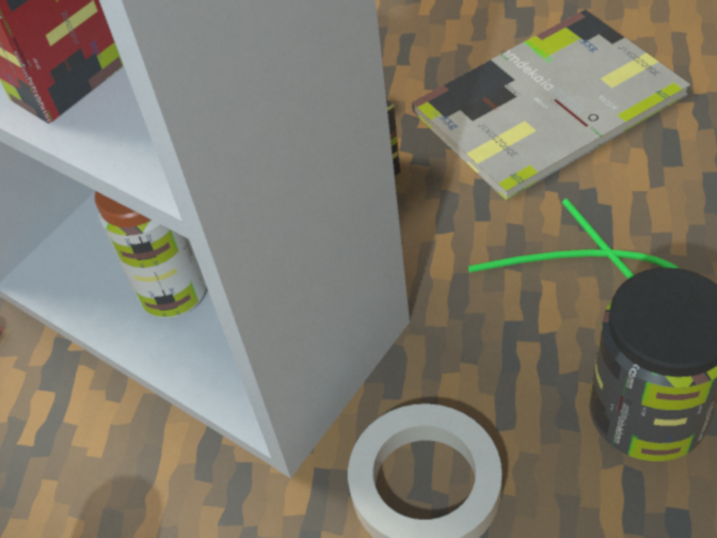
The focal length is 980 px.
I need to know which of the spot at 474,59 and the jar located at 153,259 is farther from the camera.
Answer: spot at 474,59
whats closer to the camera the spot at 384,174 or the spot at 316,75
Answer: spot at 316,75
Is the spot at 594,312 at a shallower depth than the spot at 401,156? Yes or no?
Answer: yes
